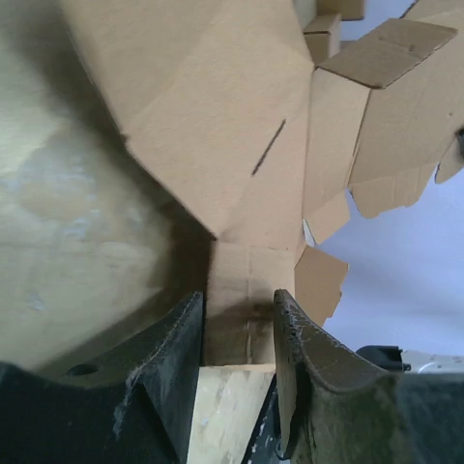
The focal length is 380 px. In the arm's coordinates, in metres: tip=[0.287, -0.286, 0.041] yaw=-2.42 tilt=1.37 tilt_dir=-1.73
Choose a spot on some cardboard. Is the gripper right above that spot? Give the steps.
Cardboard: pixel (323, 33)
Spot straight below the gripper: (239, 298)
Error right in the picture ~ 0.300 m
Error up in the picture ~ 0.199 m
Picture right, in the arm's axes = (cos(yaw), sin(yaw)) = (cos(-2.42), sin(-2.42)) = (-0.751, -0.661)
Picture up, in the arm's axes = (-sin(yaw), cos(yaw)) = (0.661, -0.751)
Move = error right * picture right + error up * picture up = 0.300 * (-0.751, -0.661) + 0.199 * (0.661, -0.751) = (-0.094, -0.348) m
New position = tip + move = (0.287, -0.286) + (-0.094, -0.348) = (0.193, -0.634) m
Length of the move = sqrt((-0.094)**2 + (-0.348)**2) = 0.360 m
Lined up (within 0.02 m)? 0.360 >= 0.02, so no
